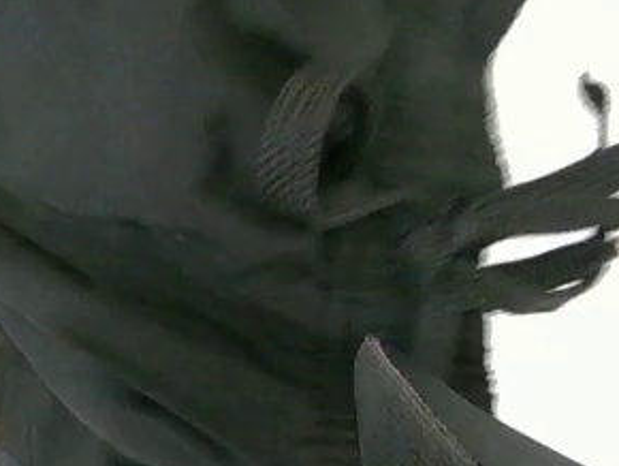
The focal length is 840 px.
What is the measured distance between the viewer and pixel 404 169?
0.217 metres

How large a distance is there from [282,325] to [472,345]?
0.164 feet

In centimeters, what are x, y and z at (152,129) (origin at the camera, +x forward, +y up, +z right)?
(20.3, 2.5, -3.9)

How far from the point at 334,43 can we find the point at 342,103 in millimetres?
15

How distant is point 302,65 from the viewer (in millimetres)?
208

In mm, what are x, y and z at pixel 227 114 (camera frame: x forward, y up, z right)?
(206, 29, -21)

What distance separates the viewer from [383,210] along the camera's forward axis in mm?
216

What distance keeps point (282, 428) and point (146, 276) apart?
5.3cm

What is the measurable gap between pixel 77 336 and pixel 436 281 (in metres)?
0.093

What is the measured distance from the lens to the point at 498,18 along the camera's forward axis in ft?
0.695

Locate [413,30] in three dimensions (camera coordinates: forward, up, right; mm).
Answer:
(213, 50, 25)

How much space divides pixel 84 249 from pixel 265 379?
5.9cm

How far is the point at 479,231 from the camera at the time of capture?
21.7cm

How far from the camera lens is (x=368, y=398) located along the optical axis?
0.138m

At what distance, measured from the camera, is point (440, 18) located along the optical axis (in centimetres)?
21.3

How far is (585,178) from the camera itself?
21.8 cm

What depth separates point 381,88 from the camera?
0.702 ft

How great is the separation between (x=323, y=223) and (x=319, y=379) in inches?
1.63
